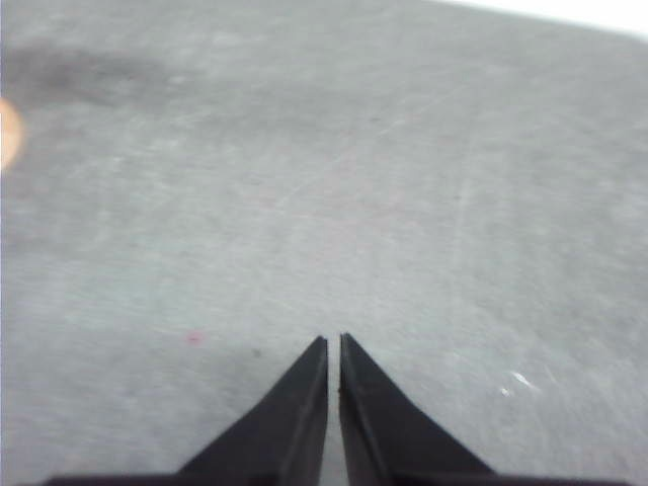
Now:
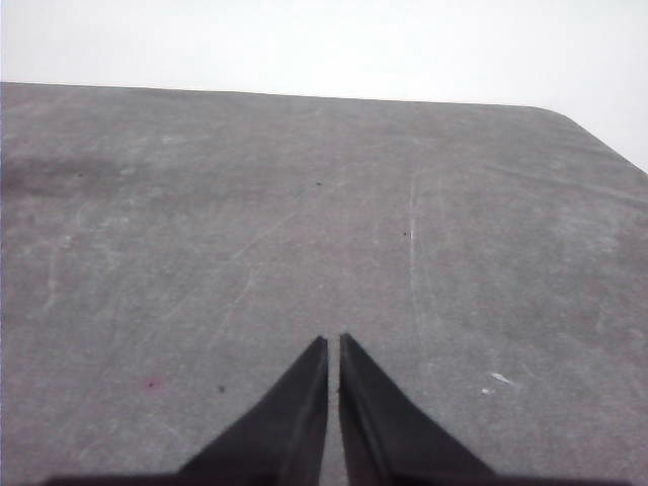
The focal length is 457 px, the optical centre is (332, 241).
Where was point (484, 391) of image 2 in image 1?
[503, 391]
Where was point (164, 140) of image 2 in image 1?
[215, 39]
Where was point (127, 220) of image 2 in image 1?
[175, 144]
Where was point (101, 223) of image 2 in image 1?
[150, 145]
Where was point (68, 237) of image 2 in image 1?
[117, 159]
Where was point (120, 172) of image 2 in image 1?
[171, 80]
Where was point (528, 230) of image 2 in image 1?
[588, 208]
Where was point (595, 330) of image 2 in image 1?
[629, 340]
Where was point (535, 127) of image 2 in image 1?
[627, 65]
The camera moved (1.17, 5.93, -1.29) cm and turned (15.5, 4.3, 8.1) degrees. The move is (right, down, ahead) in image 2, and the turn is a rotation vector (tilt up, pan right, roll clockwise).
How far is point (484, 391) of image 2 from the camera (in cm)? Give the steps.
Match in image 1: (503, 391)
Lens distortion: small
Corrected for the turn = (503, 391) rotated by (-15.5, -4.3, -8.1) degrees = (515, 510)
Shift in y = 510 - 391 = 119 px
Pixels from centre = 510 - 241 = 269 px
Depth = (focal length × move down - pixels from centre × move ahead) / shift = (457 × 5.93 - 269 × (-1.29)) / 119 = (2710.01 - (-347.01)) / 119 = 3057.02 / 119 = 25.7 cm
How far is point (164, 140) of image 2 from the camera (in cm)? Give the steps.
Match in image 1: (215, 39)
Lens distortion: small
Corrected for the turn = (215, 39) rotated by (-15.5, -4.3, -8.1) degrees = (170, 190)
Shift in y = 190 - 140 = 50 px
Pixels from centre = 190 - 241 = -51 px
Depth = (focal length × move down - pixels from centre × move ahead) / shift = (457 × 5.93 - (-51) × (-1.29)) / 50 = (2710.01 - 65.79) / 50 = 2644.22 / 50 = 52.9 cm
